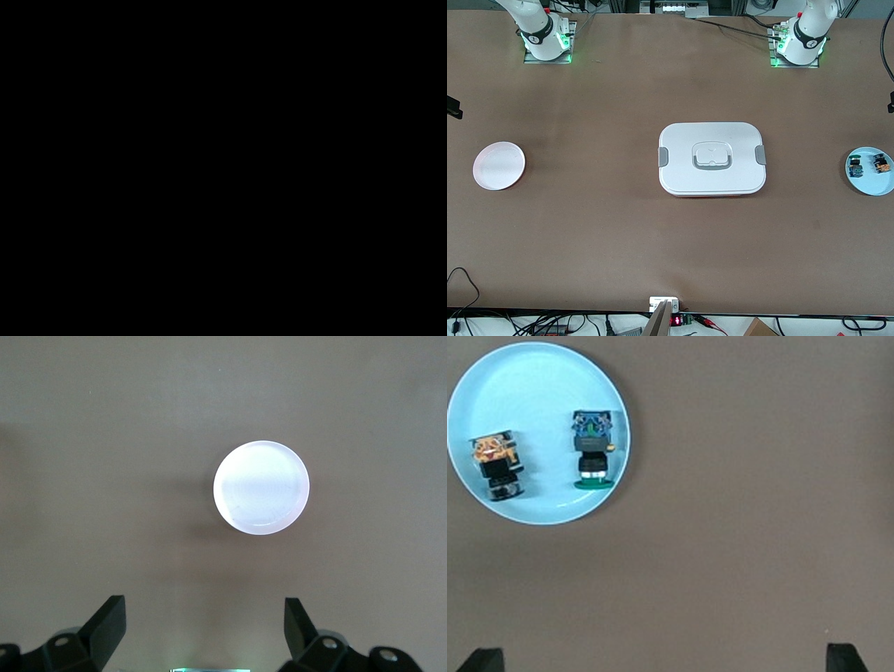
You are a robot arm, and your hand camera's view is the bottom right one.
distance the plate at (538, 375) and the orange switch at (499, 466)
In centimetres, please.

9.8 cm

the depth at the plate at (538, 375)? In centimetres, please.

54.6 cm

what depth is the orange switch at (499, 466) at
In centimetres, please.

54.7 cm

how far away is the spot at pixel (891, 642) from the camera in this shot
In centimetres, please.

59.7 cm

Taking 40 cm as the threshold, is the spot at pixel (520, 608) beyond it from the camera? Return a boolean.

True

From where this photo was taken, how far away is the spot at pixel (563, 632)? In centimetres, please.

62.1 cm

